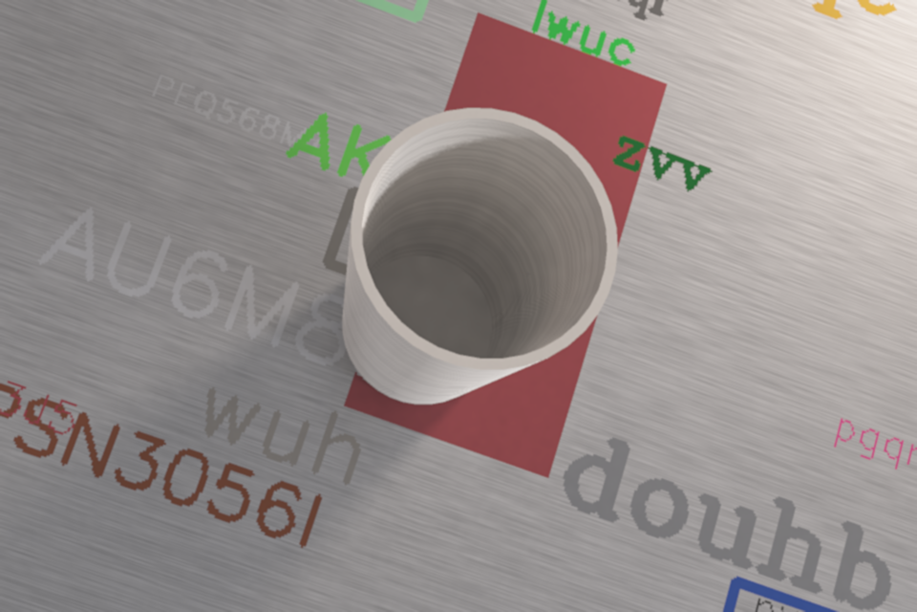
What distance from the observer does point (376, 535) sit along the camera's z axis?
0.565 meters

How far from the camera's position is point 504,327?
570 mm

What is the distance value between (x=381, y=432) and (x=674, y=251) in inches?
4.67

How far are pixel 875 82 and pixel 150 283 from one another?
10.39 inches

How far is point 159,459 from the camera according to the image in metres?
0.558

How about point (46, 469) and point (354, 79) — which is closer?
point (46, 469)

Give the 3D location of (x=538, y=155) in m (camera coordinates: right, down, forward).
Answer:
(0.022, -0.042, 0.504)

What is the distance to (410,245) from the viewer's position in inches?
22.63

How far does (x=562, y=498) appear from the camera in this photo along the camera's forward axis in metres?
0.579

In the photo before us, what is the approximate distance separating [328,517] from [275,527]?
17 mm

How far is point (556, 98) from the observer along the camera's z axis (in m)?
0.612

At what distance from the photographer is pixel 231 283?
57.5 cm

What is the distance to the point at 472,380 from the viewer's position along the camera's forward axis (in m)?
0.503

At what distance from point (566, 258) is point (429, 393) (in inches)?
2.42

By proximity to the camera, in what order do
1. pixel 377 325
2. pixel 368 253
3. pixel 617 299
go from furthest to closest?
pixel 617 299
pixel 368 253
pixel 377 325

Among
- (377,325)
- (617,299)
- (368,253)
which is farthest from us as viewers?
(617,299)

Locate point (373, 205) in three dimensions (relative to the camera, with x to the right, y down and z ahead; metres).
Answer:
(-0.024, -0.028, 0.505)

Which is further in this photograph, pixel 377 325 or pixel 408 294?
pixel 408 294

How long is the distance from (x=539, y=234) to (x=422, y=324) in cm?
6.4

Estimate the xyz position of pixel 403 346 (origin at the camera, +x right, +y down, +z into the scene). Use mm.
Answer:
(-15, 11, 484)

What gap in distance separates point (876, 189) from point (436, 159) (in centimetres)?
19.0

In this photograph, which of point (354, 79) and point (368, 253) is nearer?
point (368, 253)

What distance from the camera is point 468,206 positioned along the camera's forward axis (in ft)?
1.794
